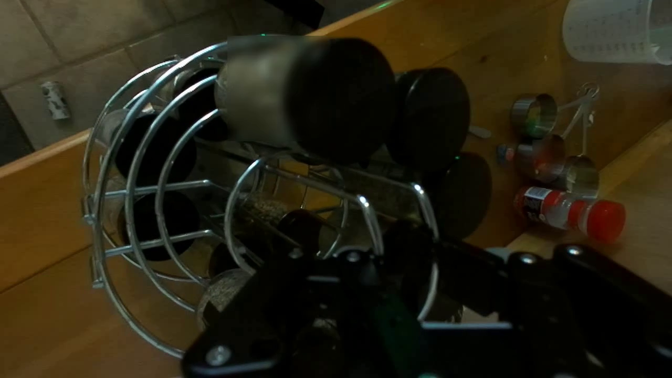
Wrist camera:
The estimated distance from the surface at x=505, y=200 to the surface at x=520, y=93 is 6.2 in.
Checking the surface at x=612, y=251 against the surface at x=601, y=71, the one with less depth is the surface at x=612, y=251.
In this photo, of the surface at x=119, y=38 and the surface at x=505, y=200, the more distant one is the surface at x=119, y=38.
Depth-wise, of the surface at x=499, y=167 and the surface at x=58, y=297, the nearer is the surface at x=58, y=297.
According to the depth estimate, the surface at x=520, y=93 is 21.6 in from the camera.
